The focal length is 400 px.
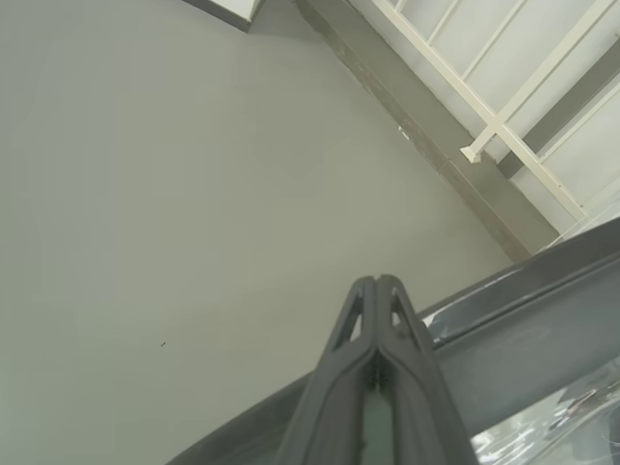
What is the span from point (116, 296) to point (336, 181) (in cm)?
61.1

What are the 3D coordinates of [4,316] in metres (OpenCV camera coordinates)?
(-0.449, 0.124, 0.655)

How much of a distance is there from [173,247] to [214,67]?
2.018ft

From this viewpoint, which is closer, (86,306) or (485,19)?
(86,306)

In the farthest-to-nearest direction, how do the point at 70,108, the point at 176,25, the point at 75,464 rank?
the point at 176,25, the point at 70,108, the point at 75,464

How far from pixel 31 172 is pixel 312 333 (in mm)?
598

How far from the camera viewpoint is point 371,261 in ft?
3.286

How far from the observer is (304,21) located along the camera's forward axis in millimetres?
1573

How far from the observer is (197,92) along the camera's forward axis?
1.085 meters

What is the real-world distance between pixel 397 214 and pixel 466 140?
501 mm

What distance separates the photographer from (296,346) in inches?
31.97

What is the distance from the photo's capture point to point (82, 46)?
1.011m

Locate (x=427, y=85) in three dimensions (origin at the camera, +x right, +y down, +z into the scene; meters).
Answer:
(0.460, -0.580, 1.501)

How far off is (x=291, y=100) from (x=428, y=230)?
58.5cm

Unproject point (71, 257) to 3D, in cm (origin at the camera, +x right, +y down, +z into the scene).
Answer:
(-39.9, 4.1, 73.9)

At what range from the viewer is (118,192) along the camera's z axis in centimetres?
83.4

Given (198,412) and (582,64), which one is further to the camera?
(582,64)

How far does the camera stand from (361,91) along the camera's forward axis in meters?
1.473

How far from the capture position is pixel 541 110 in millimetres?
1228

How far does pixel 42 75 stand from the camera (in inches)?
35.83

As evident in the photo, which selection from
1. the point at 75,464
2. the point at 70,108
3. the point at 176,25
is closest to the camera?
the point at 75,464

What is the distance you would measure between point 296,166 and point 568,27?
0.954 meters
